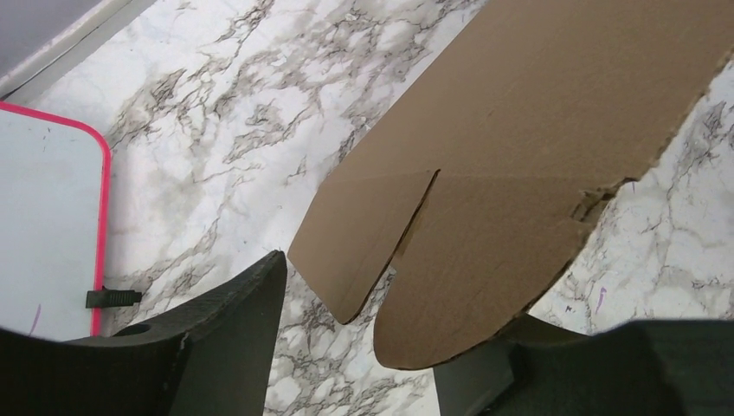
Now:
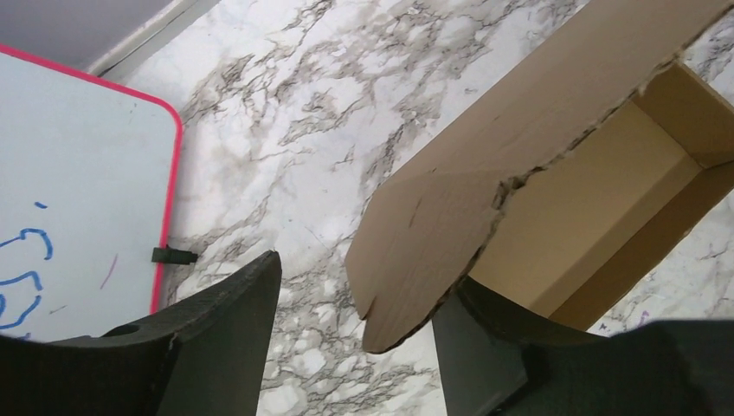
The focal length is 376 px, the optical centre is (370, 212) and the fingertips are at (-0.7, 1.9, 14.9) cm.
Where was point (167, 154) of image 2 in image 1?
[94, 183]
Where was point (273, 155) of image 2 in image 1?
[219, 174]
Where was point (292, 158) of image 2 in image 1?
[241, 175]
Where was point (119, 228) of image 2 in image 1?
[40, 273]
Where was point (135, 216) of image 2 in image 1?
[61, 257]
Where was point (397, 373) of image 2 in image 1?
[378, 389]
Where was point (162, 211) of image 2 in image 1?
[94, 248]
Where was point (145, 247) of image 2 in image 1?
[77, 292]
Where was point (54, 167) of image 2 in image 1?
out of view
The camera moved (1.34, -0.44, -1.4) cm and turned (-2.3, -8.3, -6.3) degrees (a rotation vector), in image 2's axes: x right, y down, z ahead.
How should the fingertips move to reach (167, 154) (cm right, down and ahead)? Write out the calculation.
Same point in image 1: (94, 183)
Lens distortion: small
Corrected for the turn = (94, 183) rotated by (2.3, 8.3, 6.3) degrees = (174, 146)
Disparity in y = 146 - 154 = -8 px, too small to triangulate
Depth by eye ≈ 33.9 cm
Right of the camera ≈ -18.5 cm
Down from the camera ≈ -5.2 cm
Offset = (right, down, depth) - fingertips = (-18.5, -5.2, 33.9) - (-0.7, 1.9, 14.9) = (-17.8, -7.1, 19.0) cm
Between the fingers? no
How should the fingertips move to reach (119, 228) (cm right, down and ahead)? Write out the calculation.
Same point in image 1: (40, 273)
Lens distortion: small
Corrected for the turn = (40, 273) rotated by (2.3, 8.3, 6.3) degrees = (124, 222)
Disparity in y = 222 - 228 = -6 px, too small to triangulate
Depth by eye ≈ 31.0 cm
Right of the camera ≈ -21.0 cm
Down from the camera ≈ 1.3 cm
Offset = (right, down, depth) - fingertips = (-21.0, 1.3, 31.0) - (-0.7, 1.9, 14.9) = (-20.3, -0.6, 16.1) cm
Between the fingers? no
